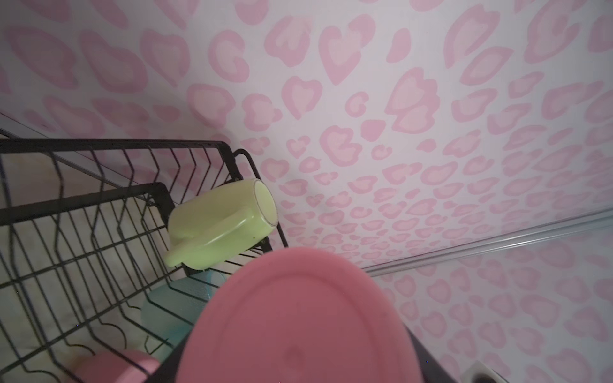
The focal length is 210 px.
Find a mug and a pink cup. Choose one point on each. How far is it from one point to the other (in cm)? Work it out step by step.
Mug: at (220, 224), depth ≈ 20.5 cm
Pink cup: at (105, 367), depth ≈ 25.3 cm
Difference across the image ≈ 22.7 cm
Depth difference = 25.3 - 20.5 = 4.8 cm
Distance = √(difference across the image² + depth difference²) = √(22.7² + 4.8²) = 23.2 cm
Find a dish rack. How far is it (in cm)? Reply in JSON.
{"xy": [84, 245], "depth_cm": 32.6}
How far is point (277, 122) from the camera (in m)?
0.36
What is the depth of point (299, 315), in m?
0.07
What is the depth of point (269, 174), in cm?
44.8
